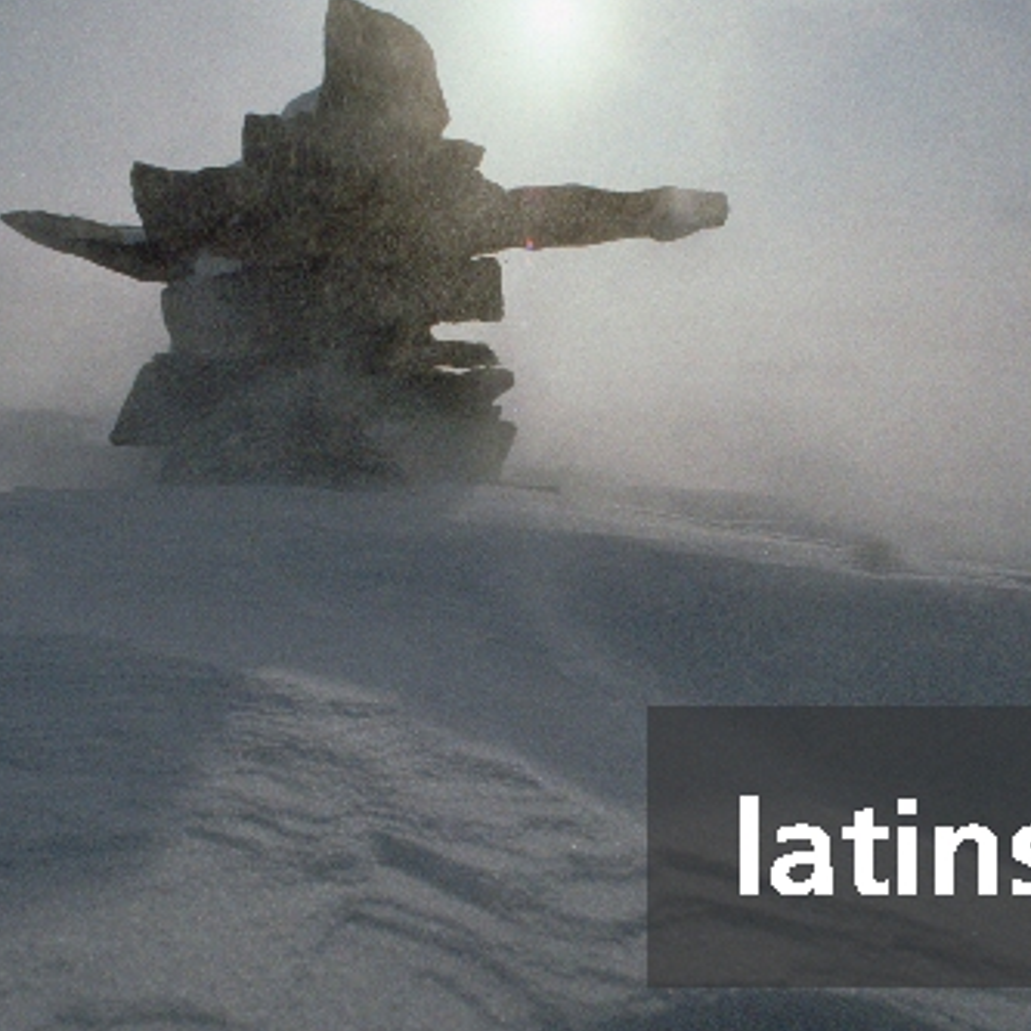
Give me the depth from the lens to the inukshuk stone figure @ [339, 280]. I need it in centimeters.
352.8 cm.

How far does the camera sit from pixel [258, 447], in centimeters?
343.2 cm.

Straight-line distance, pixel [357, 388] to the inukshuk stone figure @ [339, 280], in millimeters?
303 mm.

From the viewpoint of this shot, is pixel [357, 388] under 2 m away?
No.

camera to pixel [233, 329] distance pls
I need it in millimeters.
3624 mm.

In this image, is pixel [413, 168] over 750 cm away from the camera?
No.

